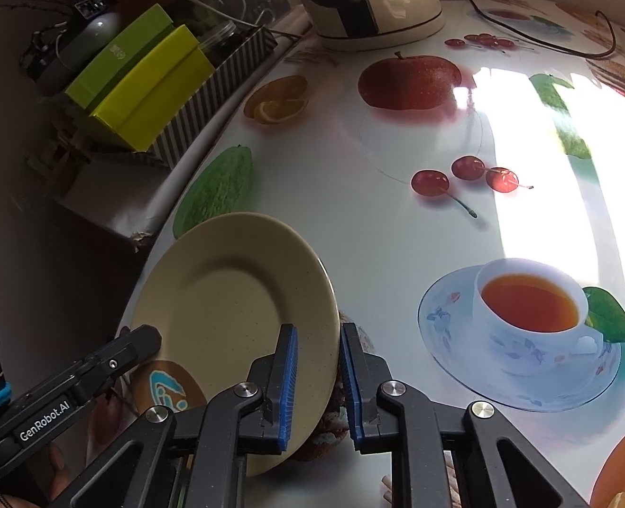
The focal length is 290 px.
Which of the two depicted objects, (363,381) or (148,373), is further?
(148,373)

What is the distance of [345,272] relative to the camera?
147mm

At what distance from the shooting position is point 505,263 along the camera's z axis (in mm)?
115

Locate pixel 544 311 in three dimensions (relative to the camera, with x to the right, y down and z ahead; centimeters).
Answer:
(10.4, 2.6, 9.9)

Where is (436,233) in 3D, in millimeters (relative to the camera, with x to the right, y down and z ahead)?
(61, -10, 136)

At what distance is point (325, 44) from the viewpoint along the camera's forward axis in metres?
0.252

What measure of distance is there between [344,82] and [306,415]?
0.239 meters

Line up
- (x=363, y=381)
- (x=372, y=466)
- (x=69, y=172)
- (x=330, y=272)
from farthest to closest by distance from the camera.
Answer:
1. (x=69, y=172)
2. (x=330, y=272)
3. (x=372, y=466)
4. (x=363, y=381)

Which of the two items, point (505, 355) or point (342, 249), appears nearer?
point (505, 355)

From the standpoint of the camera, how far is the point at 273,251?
14.9 centimetres

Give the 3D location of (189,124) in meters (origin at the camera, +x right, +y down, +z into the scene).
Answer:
(-0.130, -0.136, 0.266)

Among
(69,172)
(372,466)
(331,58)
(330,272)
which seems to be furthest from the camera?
(69,172)

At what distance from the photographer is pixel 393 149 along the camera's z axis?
166mm

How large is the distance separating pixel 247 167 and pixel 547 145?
211 mm

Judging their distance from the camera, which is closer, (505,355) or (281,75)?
(505,355)

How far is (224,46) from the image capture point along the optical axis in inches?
11.49

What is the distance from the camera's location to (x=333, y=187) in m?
0.172

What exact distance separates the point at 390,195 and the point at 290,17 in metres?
0.417

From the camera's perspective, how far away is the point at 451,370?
0.108 meters

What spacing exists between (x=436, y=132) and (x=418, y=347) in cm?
12.8

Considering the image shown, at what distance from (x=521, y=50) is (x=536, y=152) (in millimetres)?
138

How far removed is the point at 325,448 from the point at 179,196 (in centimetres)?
26.5

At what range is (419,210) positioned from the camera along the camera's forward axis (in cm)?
14.4
